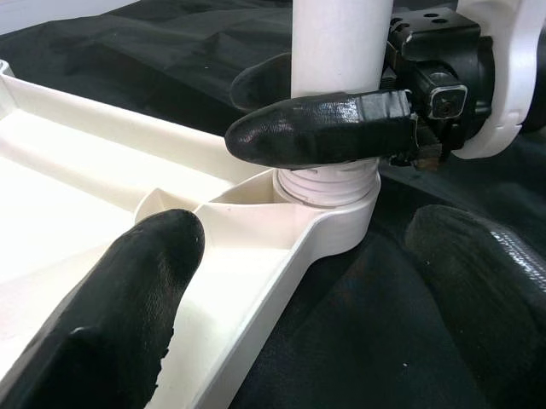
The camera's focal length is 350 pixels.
Input: point [394, 273] or point [357, 90] nearer to camera
Format: JSON
Output: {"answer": "point [357, 90]"}
Input: point [381, 322] or point [161, 242] nearer to camera
Format: JSON
Output: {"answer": "point [161, 242]"}
Input: point [309, 25] or point [192, 138] nearer to camera
Format: JSON
Output: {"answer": "point [309, 25]"}
